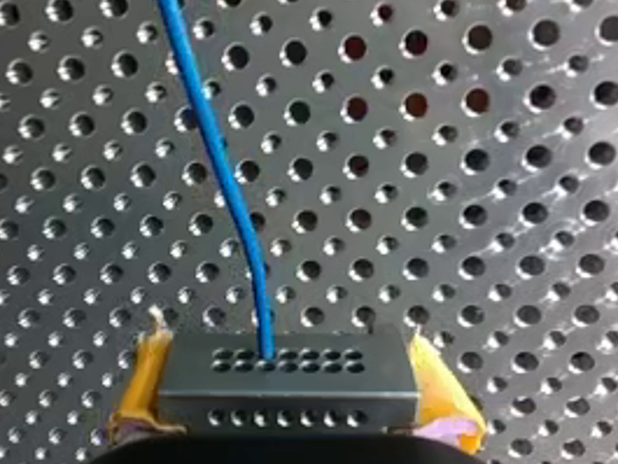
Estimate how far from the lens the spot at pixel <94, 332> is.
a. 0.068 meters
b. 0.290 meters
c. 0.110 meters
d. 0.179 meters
b
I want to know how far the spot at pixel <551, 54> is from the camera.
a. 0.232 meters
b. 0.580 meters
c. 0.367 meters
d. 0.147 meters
a
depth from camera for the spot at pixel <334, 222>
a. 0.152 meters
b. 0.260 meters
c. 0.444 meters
b
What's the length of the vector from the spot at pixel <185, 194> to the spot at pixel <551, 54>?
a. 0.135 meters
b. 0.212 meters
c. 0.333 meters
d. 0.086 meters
a
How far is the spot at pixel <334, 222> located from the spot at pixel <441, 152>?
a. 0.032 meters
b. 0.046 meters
b
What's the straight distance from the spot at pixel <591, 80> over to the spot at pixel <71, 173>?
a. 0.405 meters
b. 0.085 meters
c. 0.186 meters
c
